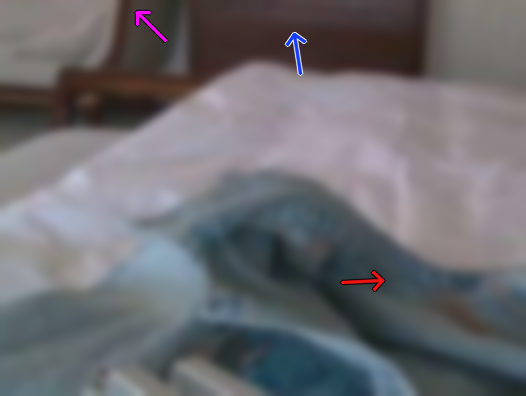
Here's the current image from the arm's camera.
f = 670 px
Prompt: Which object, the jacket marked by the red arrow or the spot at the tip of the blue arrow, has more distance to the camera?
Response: spot at the tip of the blue arrow

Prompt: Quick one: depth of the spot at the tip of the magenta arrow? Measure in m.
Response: 3.11

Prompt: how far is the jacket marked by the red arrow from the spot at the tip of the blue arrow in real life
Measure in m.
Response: 2.76

